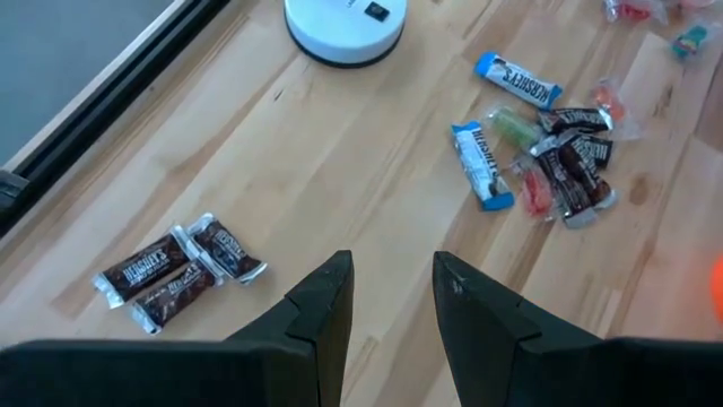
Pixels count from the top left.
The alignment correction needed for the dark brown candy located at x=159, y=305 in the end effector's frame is 179 millimeters left and 124 millimeters down.
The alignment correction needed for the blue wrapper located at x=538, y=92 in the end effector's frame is 174 millimeters right and 38 millimeters up.
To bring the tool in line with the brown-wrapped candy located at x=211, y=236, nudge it left.
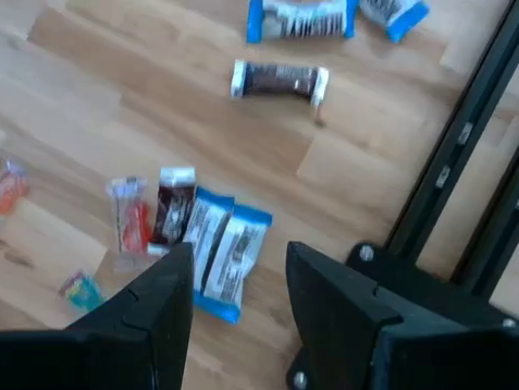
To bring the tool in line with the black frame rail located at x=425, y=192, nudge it right.
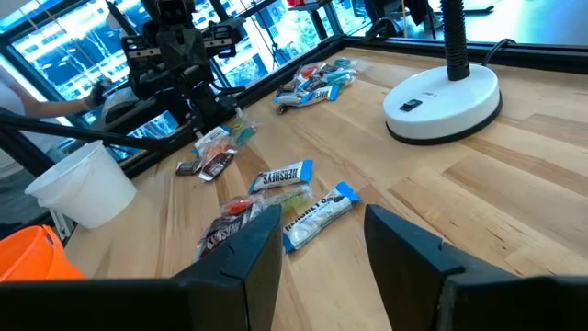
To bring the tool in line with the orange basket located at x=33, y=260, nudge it left.
